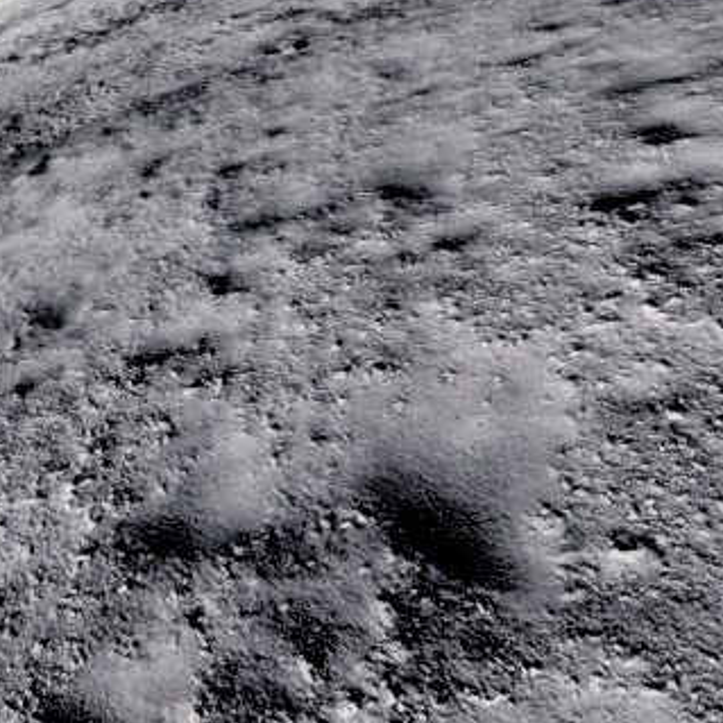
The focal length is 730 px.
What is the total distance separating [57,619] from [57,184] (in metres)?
9.85

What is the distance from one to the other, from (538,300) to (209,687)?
9.71 ft

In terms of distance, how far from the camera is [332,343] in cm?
546

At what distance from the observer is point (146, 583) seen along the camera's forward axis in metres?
4.35

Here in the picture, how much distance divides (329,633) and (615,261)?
2972mm

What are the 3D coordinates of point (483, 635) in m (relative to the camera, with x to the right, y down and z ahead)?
(0.52, 1.13, 3.26)

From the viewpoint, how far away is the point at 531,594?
10.9 ft

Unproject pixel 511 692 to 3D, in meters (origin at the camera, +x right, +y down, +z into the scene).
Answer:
(0.59, 1.26, 3.04)

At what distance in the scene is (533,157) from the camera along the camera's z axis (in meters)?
6.48

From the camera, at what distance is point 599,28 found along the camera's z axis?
8465 mm

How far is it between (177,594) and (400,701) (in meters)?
1.52

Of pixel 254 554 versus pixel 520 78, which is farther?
pixel 520 78

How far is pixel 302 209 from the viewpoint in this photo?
24.9 feet

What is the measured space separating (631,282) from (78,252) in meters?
7.13

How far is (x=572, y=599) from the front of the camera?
321 centimetres

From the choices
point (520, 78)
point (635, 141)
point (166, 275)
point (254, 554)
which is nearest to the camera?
point (254, 554)

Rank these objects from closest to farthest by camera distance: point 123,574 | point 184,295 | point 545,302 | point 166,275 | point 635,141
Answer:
1. point 123,574
2. point 545,302
3. point 635,141
4. point 184,295
5. point 166,275

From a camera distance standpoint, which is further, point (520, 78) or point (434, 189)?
point (520, 78)

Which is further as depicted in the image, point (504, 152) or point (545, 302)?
point (504, 152)

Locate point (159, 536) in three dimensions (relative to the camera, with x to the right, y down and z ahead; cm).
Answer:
(-121, 101, 462)

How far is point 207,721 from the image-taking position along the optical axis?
351 centimetres

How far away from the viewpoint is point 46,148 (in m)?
15.2

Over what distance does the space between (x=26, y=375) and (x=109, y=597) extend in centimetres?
341
